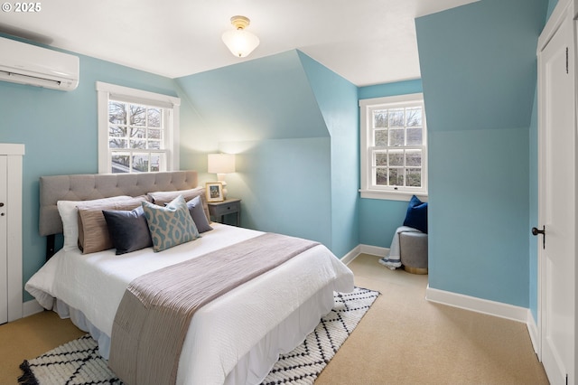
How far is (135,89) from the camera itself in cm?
353

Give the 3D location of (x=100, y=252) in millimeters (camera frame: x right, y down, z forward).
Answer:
(-1557, 497, 2547)

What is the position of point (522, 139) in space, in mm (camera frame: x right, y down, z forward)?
(1950, -441, 2572)

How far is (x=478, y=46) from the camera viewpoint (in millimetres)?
2277

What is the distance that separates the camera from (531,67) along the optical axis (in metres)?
2.24

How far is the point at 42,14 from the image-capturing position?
225 cm

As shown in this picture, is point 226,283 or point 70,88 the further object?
point 70,88

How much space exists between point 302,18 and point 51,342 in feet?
10.2

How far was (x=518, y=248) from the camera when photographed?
2.65 metres

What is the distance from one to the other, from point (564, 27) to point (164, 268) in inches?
107

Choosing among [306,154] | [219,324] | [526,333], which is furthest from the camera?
[306,154]

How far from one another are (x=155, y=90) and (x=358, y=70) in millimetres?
2454

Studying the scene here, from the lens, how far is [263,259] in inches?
91.7

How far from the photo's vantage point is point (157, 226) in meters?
2.66

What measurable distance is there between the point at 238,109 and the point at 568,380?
146 inches

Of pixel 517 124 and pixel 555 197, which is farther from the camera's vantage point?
pixel 517 124

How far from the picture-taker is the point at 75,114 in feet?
9.96

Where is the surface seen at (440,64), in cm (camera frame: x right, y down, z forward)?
(122, -103, 248)

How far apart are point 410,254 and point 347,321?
1485 millimetres

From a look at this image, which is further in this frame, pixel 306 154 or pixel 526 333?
pixel 306 154

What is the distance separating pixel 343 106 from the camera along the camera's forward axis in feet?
12.9

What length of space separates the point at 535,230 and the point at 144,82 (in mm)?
3998

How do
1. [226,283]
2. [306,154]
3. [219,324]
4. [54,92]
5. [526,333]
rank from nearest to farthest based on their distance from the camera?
[219,324]
[226,283]
[526,333]
[54,92]
[306,154]
